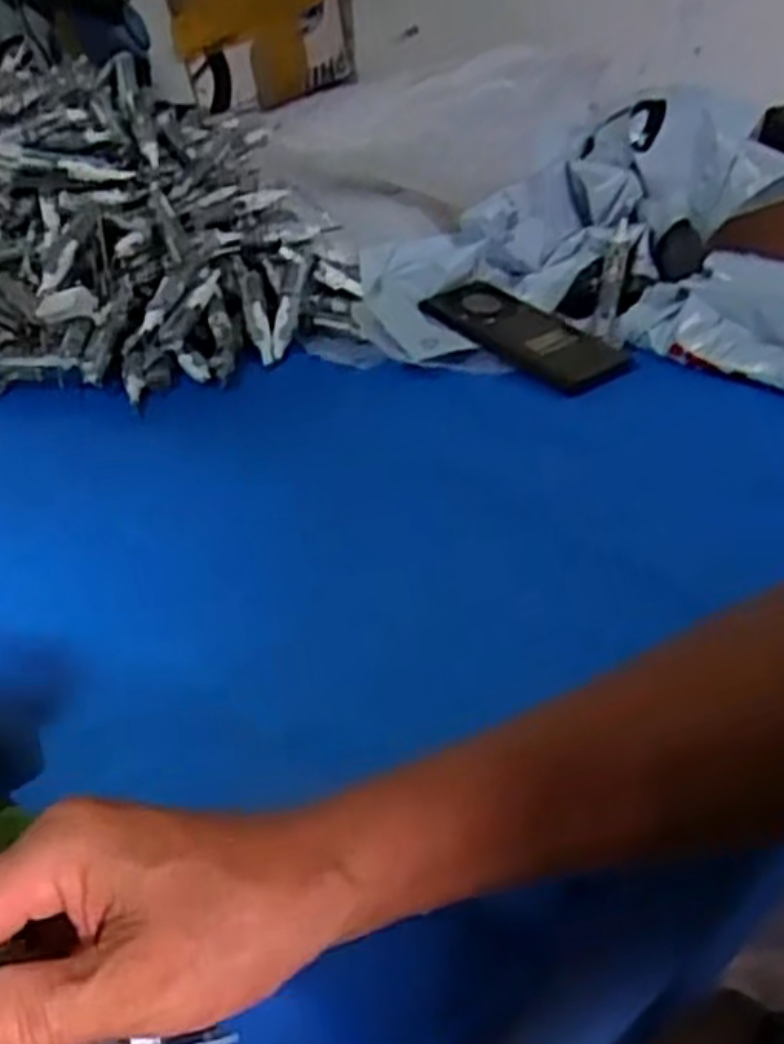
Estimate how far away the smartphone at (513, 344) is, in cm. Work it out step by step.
Opposite edges: (437, 292), (610, 381)
Actual size parallel to the image plane ≈ 15.2 cm
Size in the image = √((610 − 437)² + (381 − 292)²) = 195 px
Focal length ≈ 990 px
Depth = focal length × actual size ÷ size in the image = 990 × 15.2 ÷ 195 = 77.2 cm
